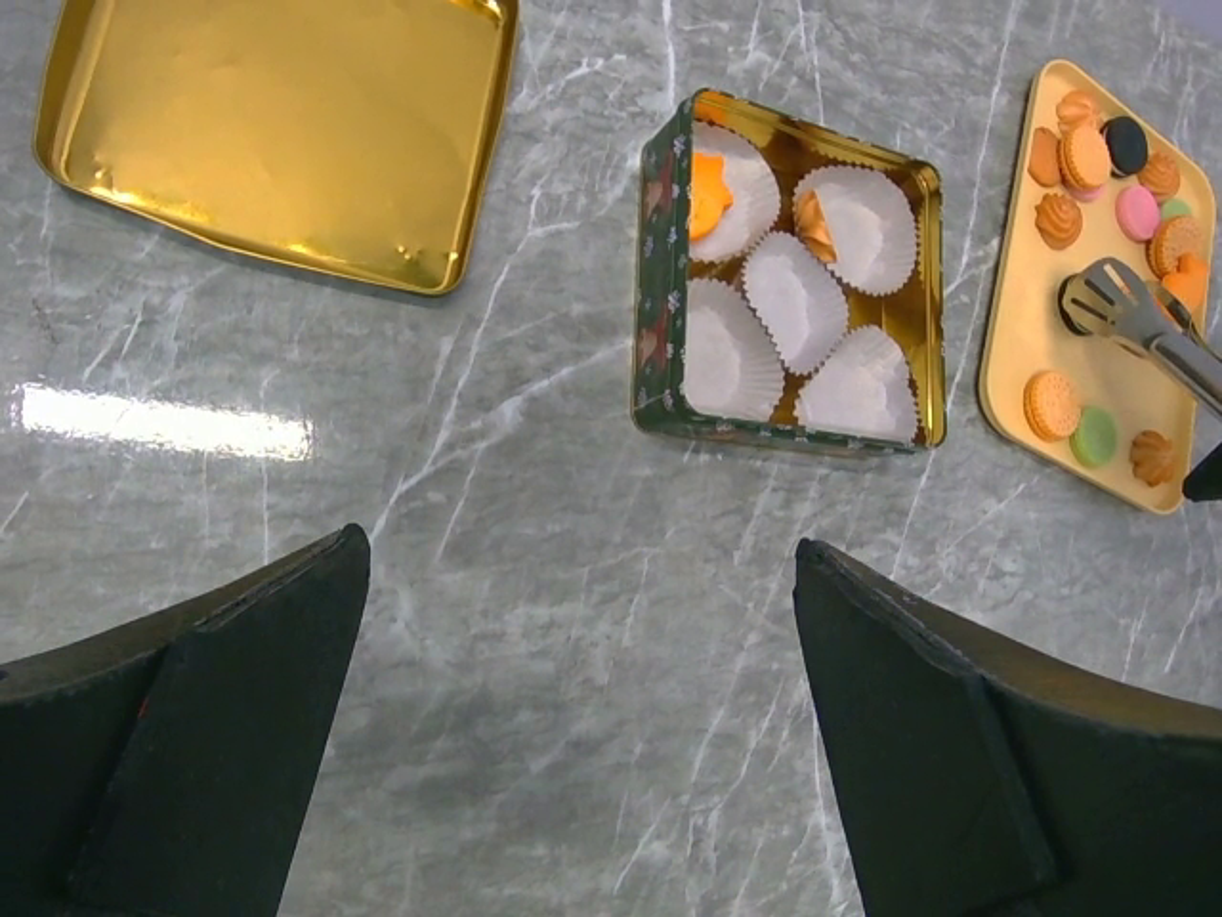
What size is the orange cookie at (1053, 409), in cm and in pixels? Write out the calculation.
Real span ~ 4.9 cm
Opposite edges: (1053, 371), (1053, 440)
Span in pixels = 440 - 371 = 69 px
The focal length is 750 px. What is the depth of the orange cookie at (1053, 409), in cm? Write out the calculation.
Depth = focal length * real span / span in pixels = 750 * 4.9 / 69 = 53.3 cm
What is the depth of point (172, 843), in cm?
8.4
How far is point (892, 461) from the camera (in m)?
0.466
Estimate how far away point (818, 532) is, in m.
0.437
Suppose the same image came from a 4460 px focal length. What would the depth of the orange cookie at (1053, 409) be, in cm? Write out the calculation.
Depth = focal length * real span / span in pixels = 4460 * 4.9 / 69 = 316.7 cm
